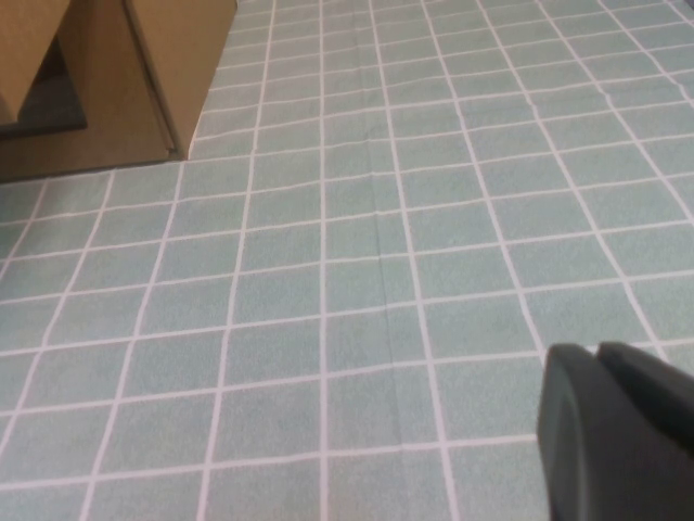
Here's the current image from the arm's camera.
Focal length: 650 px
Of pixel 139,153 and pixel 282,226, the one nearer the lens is pixel 282,226.
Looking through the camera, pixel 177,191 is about 38.1 centimeters away.
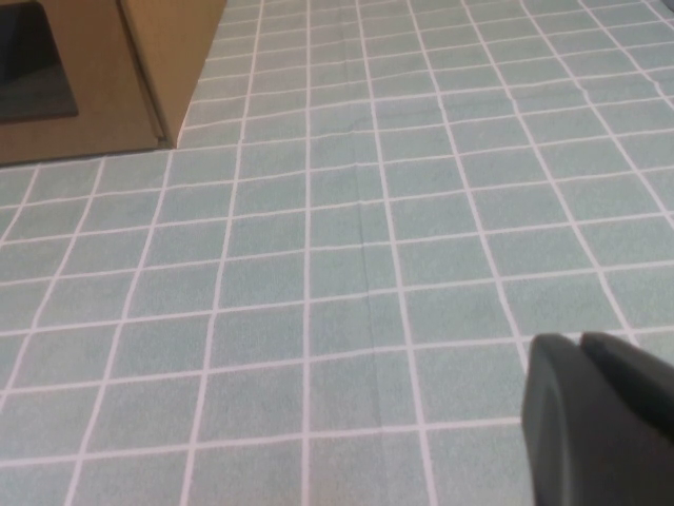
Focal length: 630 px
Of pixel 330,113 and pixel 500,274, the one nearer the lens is pixel 500,274.
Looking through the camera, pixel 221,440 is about 24.0 centimeters away.
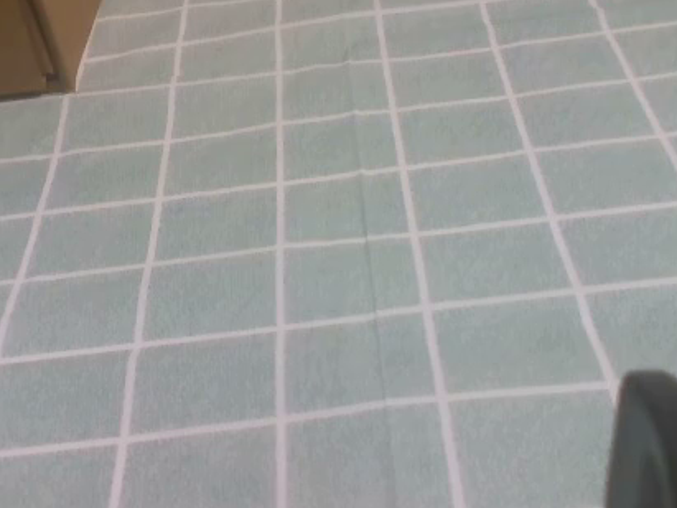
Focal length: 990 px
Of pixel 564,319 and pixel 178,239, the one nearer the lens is pixel 564,319.
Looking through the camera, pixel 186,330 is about 29.4 centimeters away.
